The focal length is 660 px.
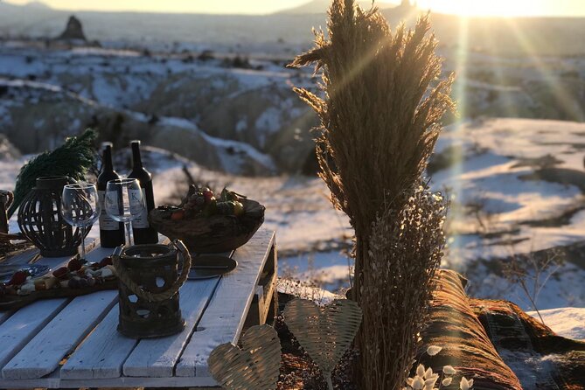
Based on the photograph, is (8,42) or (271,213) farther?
(8,42)

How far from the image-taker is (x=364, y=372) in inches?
114

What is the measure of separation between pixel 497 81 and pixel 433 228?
121ft

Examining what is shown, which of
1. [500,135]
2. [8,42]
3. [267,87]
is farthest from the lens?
[8,42]

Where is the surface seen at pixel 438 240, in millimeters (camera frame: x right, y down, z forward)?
(602, 189, 2719)

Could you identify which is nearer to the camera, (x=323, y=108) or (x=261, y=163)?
(x=323, y=108)

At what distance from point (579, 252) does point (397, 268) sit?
596 centimetres

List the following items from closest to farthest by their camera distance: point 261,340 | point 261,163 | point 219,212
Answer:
point 261,340
point 219,212
point 261,163

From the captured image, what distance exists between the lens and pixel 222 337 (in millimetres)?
2393

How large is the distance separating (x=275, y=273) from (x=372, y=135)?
5.11ft

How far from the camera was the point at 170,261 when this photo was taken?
230 cm

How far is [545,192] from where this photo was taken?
10.9m

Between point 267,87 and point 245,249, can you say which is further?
point 267,87

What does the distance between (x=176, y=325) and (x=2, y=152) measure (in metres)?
13.3

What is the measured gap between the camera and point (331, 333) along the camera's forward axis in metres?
2.48

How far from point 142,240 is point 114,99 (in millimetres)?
32526

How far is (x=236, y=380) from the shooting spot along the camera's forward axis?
2125mm

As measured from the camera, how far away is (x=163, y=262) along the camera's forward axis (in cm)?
228

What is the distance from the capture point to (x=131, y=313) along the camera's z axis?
2.37 meters

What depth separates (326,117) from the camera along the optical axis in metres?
2.96

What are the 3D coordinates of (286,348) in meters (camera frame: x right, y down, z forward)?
(-0.04, 0.95, 4.09)

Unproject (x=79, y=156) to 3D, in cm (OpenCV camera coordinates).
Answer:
(-120, -22, 371)

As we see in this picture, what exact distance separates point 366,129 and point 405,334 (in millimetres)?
875
